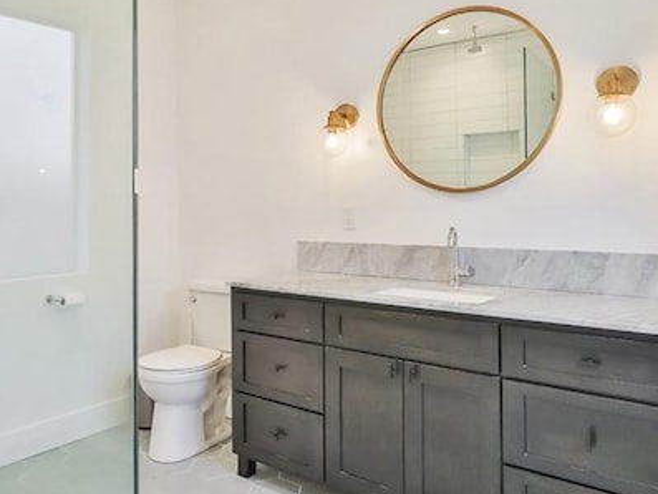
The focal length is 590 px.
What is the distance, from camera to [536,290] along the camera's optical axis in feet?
7.62

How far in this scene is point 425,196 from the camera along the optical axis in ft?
8.67

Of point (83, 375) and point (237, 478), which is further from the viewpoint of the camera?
point (237, 478)

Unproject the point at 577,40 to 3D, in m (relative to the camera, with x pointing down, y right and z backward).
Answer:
(-0.75, 0.90, -2.31)

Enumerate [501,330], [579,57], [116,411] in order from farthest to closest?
1. [579,57]
2. [501,330]
3. [116,411]

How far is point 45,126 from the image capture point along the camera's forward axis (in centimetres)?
210

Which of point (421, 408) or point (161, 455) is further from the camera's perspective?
point (161, 455)

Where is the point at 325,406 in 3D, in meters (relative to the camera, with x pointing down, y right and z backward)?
(0.62, -0.02, -2.27)

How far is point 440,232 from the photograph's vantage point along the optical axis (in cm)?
261

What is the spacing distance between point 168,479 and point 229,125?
6.13ft

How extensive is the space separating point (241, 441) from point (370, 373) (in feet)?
2.43

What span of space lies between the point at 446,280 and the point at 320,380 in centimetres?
70

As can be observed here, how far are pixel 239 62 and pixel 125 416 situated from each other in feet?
7.49

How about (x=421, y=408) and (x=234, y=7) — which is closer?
(x=421, y=408)

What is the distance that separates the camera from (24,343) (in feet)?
6.71

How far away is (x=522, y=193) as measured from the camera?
7.96 feet

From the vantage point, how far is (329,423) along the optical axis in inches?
89.1

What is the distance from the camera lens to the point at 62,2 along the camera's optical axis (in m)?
1.99

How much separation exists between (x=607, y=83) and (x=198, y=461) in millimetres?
2247

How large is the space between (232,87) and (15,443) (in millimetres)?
2095

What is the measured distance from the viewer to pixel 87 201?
1.88 metres

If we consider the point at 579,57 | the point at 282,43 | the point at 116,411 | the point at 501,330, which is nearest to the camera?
the point at 116,411

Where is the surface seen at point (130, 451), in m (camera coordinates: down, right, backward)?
(0.52, -0.50, -1.43)
